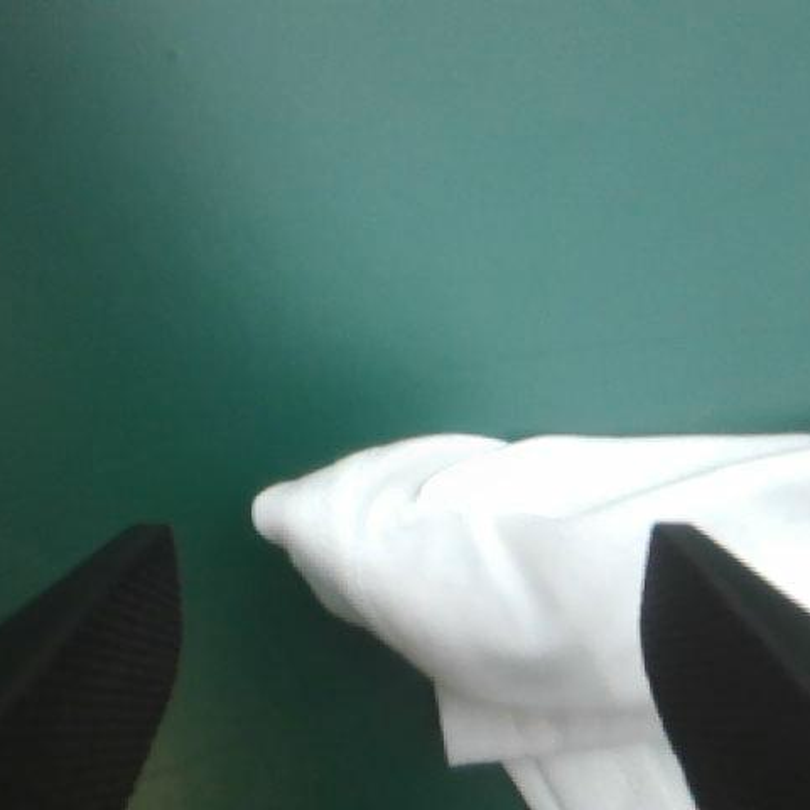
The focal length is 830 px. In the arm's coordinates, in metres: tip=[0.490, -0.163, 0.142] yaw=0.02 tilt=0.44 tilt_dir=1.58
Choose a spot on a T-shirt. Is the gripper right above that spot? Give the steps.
T-shirt: at (755, 540)
Where the gripper would land: (418, 546)
Gap right in the image ≈ 0.069 m
Gap up in the image ≈ -0.002 m
Image right, in the arm's axes = (cos(yaw), sin(yaw)) = (cos(0.02), sin(0.02)) = (1.000, 0.020)
Image up, in the arm's axes = (-sin(yaw), cos(yaw)) = (-0.020, 1.000)
Move = gap right × image right + gap up × image up = 0.069 × (1.000, 0.020) + (-0.002) × (-0.020, 1.000) = (0.069, -0.001) m
New position = tip + move = (0.490, -0.163) + (0.069, -0.001) = (0.559, -0.164) m
Length of the move = √(0.069² + (-0.001)²) = 0.069 m
Lined up (within 0.02 m)? 0.069 ≥ 0.02, so no
